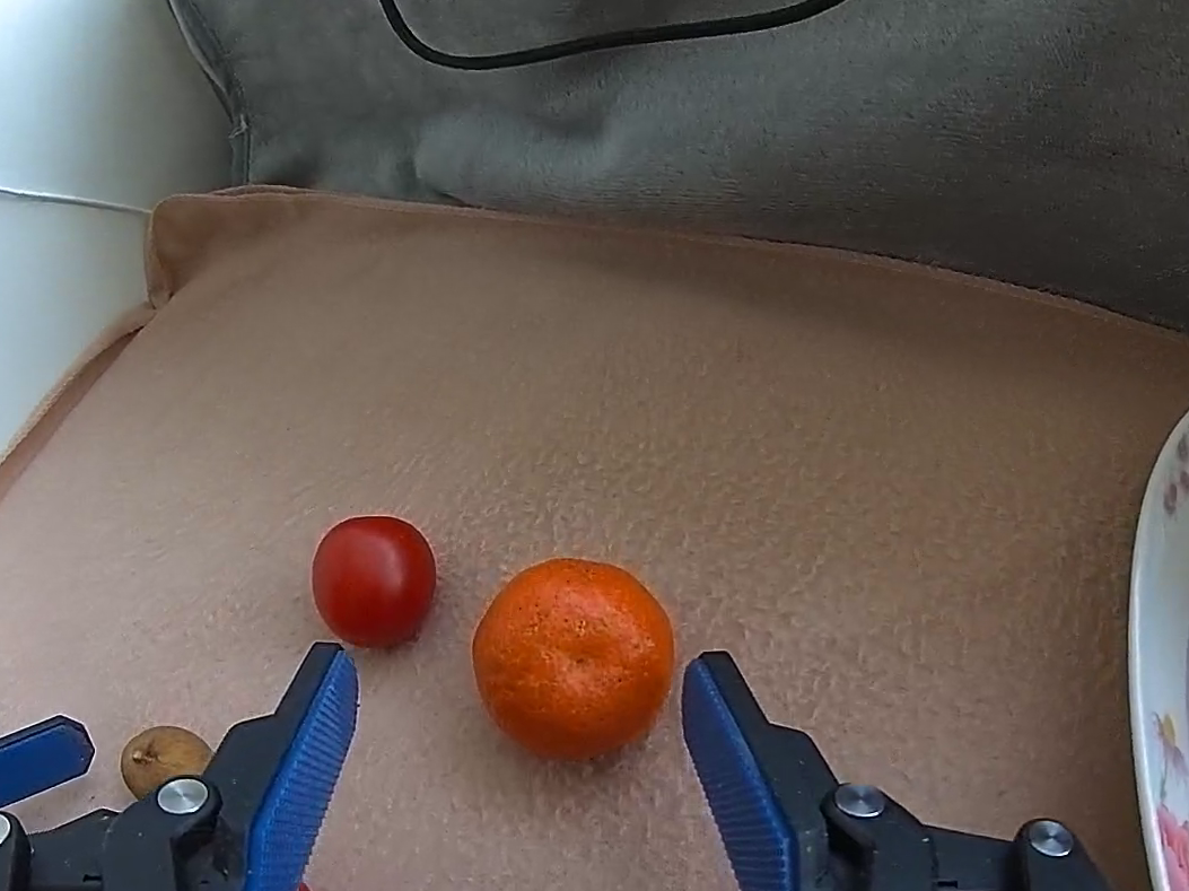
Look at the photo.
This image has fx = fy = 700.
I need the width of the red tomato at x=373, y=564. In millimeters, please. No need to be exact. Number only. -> 31
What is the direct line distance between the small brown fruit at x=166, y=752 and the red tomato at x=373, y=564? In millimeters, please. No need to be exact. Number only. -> 74
